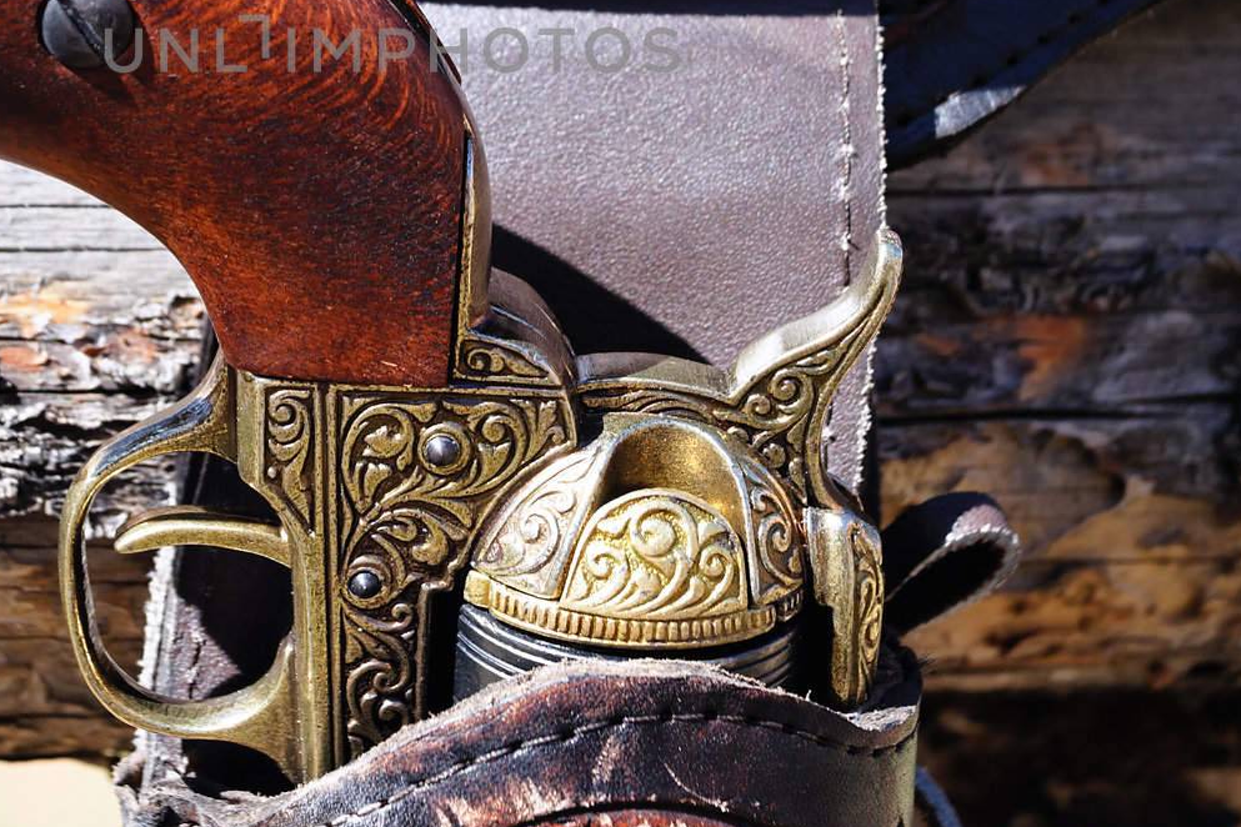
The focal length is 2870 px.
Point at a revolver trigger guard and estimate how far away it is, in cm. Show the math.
Pixel: (158, 530)
Endpoints: (150, 419), (206, 738)
Size in the image = √((206 − 150)² + (738 − 419)²) = 324 px
True size ≈ 3.9 cm
Depth = focal length × true size / size in the image = 2870 × 3.9 / 324 = 34.5 cm
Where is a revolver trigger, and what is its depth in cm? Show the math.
Pixel: (203, 532)
Endpoints: (123, 529), (284, 540)
Size in the image = √((284 − 123)² + (540 − 529)²) = 161 px
True size ≈ 1.9 cm
Depth = focal length × true size / size in the image = 2870 × 1.9 / 161 = 33.9 cm
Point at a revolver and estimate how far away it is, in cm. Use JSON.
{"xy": [274, 210], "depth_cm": 33.5}
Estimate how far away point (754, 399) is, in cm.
34.1
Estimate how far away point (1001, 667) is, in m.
0.445
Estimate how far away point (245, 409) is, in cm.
34.2
